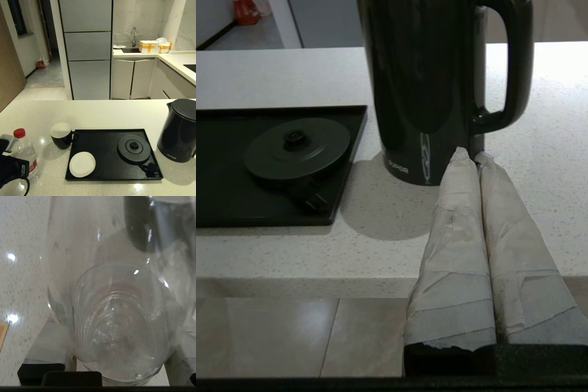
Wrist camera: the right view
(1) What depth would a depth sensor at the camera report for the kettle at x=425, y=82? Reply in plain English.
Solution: It's 34.1 cm away.
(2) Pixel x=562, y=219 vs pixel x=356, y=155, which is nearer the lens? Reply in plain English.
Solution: It's pixel x=562, y=219.
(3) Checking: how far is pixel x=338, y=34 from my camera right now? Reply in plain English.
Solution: The depth is 196.3 cm.
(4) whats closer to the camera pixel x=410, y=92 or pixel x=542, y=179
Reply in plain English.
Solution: Pixel x=410, y=92.
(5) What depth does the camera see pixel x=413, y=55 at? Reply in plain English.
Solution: It's about 32.5 cm away.
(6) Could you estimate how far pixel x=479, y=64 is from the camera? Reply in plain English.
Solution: About 34.5 cm from the camera.
